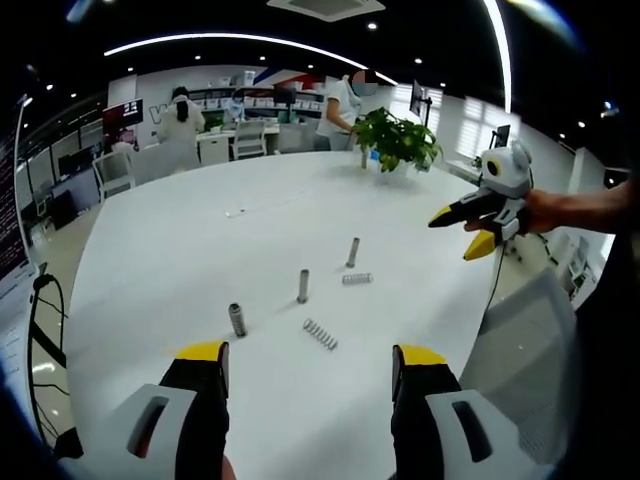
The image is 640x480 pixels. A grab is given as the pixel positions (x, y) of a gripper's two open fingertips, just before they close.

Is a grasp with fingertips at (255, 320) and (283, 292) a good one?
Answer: No

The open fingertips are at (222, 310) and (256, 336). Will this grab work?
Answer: Yes

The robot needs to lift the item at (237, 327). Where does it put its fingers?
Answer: [[222, 337], [253, 308]]

